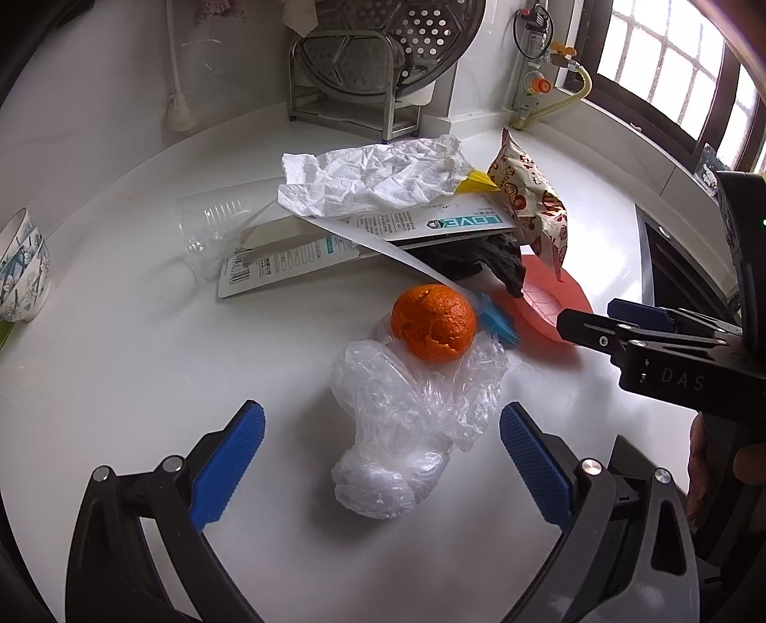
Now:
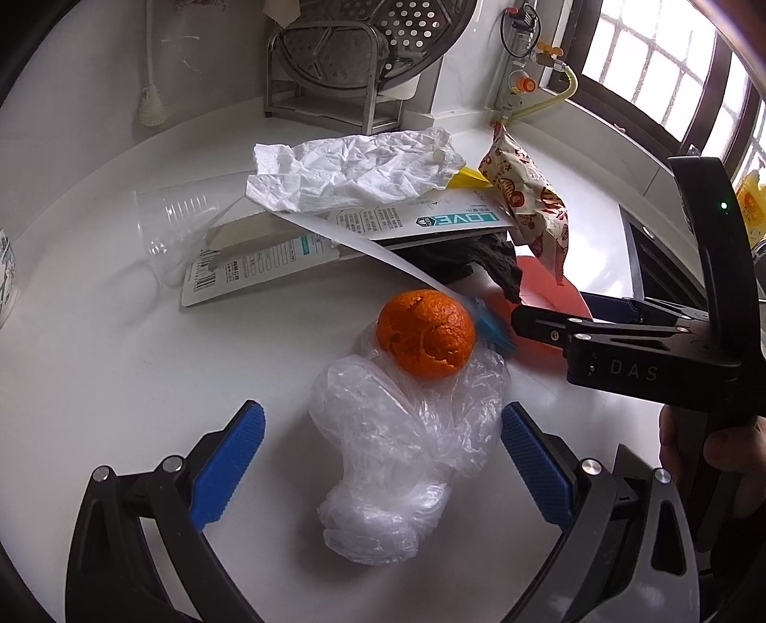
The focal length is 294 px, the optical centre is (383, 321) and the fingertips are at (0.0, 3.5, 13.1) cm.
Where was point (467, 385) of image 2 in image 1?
[469, 368]
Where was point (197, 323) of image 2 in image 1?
[232, 313]
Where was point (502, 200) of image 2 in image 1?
[508, 203]
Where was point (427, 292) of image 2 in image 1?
[434, 286]
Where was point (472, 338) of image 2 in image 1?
[473, 327]
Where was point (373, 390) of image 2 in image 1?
[382, 364]
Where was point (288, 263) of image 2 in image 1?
[315, 261]
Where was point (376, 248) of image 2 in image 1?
[391, 248]
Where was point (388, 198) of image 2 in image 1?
[401, 204]
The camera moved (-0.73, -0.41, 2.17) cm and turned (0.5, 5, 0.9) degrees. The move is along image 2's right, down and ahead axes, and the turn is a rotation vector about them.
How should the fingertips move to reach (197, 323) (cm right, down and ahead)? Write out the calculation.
In image 1: (232, 313)
Lens distortion: too large to triangulate
Depth ≈ 14.9 cm
Right of the camera ≈ -11.0 cm
Down from the camera ≈ 0.2 cm
Offset = (right, down, depth) - fingertips = (-11.0, 0.2, 14.9) - (0.0, 3.5, 13.1) = (-11.0, -3.3, 1.8) cm
Would closing now pinch that exact spot? no
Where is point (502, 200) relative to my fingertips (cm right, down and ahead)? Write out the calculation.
In image 1: (508, 203)
Lens distortion: noticeable, but triangulation still works here
Corrected for the turn = (508, 203) rotated by (-0.5, -5, -0.9) degrees = (477, 208)
Shift in x = 477 - 502 = -25 px
Pixels from centre = 477 - 383 = 94 px
Depth = (focal length * move right - pixels from centre * move ahead) / shift = (294 * (-0.73) - 94 * 2.17) / (-25) = (-214.62 - 203.98) / (-25) = -418.6 / (-25) = 16.7 cm
Right of the camera ≈ 7.8 cm
Down from the camera ≈ -7.8 cm
Offset = (right, down, depth) - fingertips = (7.8, -7.8, 16.7) - (0.0, 3.5, 13.1) = (7.8, -11.3, 3.6) cm
Would closing now pinch that exact spot? no
